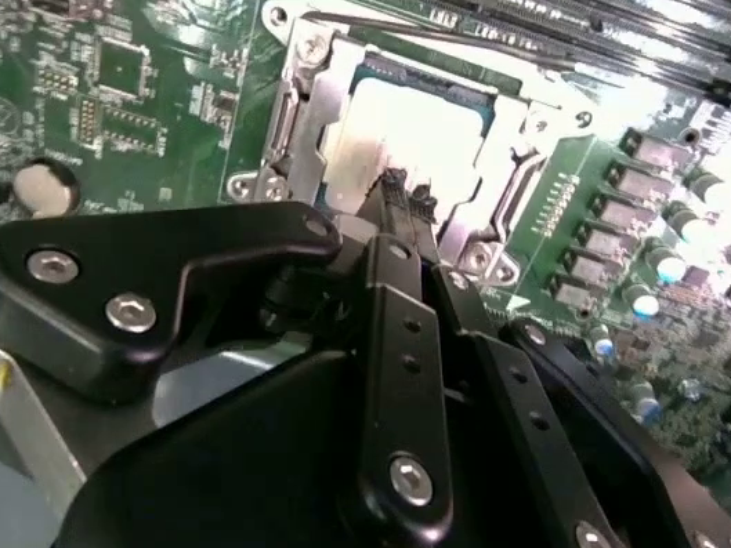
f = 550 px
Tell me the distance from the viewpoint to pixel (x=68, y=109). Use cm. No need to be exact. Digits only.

18

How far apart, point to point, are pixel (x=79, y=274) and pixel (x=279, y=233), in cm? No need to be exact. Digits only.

4

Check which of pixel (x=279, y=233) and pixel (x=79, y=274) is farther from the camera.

pixel (x=279, y=233)

